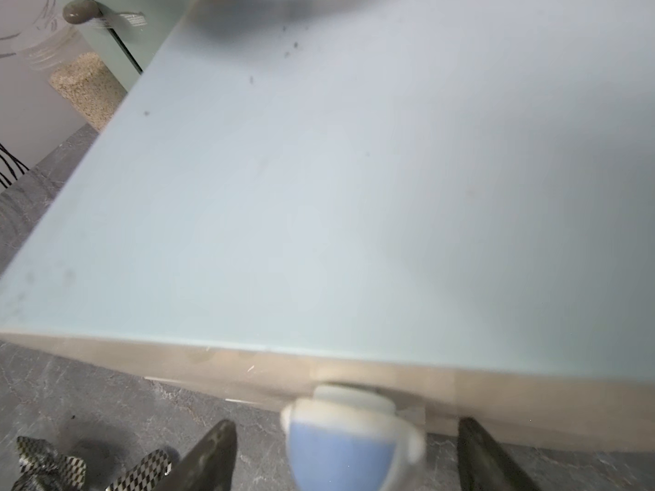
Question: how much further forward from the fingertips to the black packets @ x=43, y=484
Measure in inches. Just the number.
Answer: 2.0

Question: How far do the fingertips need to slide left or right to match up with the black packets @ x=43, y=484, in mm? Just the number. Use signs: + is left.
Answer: 194

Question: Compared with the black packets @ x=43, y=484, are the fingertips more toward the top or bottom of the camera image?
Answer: top

